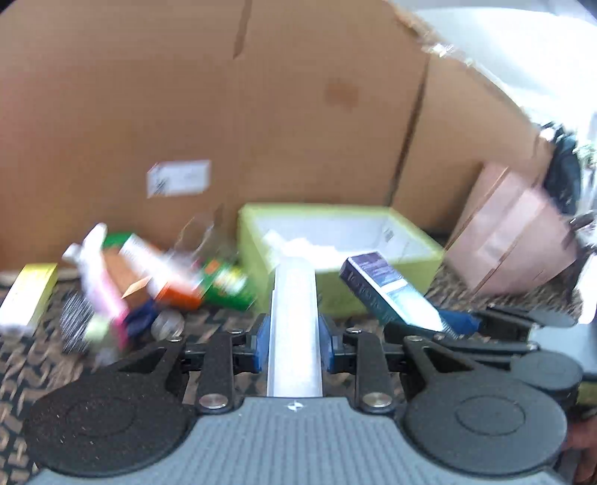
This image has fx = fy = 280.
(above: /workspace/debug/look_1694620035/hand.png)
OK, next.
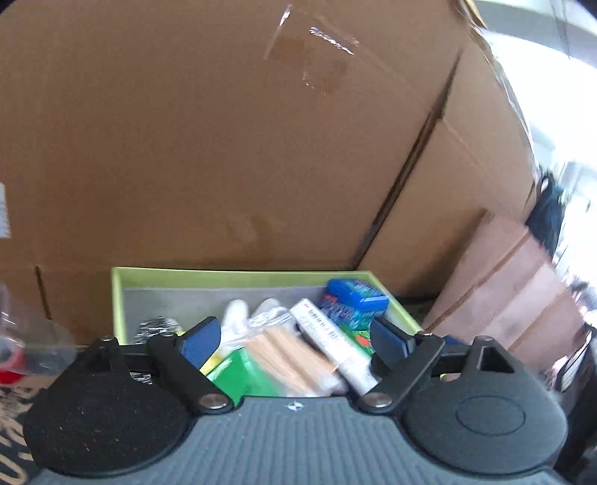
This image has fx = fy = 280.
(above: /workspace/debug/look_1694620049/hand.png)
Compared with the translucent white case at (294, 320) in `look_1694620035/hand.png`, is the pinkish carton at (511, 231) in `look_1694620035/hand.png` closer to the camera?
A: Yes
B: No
B
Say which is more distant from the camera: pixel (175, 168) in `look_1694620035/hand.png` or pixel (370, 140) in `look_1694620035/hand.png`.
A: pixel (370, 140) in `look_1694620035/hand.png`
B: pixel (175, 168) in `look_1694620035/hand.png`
A
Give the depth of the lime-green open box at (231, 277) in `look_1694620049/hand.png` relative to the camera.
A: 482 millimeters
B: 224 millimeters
B
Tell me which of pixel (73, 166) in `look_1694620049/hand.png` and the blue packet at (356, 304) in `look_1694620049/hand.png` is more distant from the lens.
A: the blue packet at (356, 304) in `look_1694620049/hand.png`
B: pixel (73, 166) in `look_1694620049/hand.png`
A
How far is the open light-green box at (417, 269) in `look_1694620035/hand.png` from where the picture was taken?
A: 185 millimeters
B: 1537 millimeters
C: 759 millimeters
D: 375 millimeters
D
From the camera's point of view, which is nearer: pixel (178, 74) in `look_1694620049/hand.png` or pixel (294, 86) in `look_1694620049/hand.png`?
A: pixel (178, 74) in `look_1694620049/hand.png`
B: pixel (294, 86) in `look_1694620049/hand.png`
A
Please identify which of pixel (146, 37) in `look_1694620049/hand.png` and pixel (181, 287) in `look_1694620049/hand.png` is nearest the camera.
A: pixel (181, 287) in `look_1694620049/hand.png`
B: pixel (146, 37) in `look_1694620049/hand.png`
B
